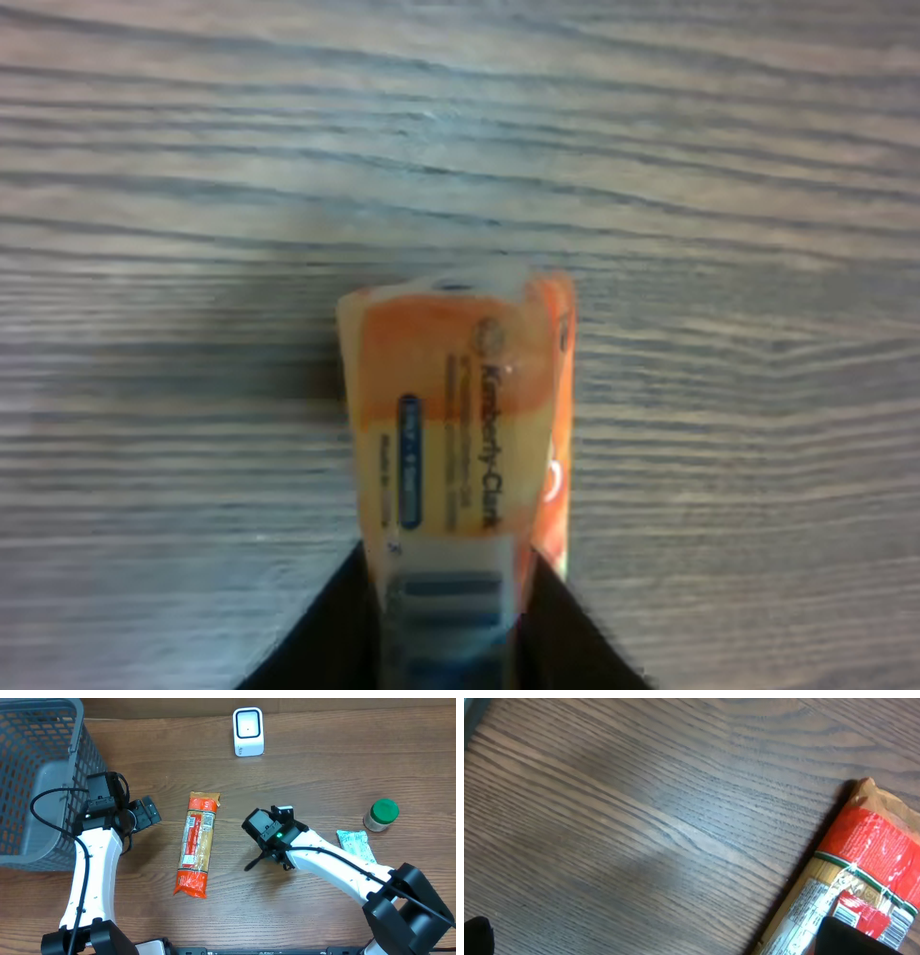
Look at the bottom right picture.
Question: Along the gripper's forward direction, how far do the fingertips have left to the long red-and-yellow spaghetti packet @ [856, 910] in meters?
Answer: 0.083 m.

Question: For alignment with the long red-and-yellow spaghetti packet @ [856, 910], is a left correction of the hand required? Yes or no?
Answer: No.

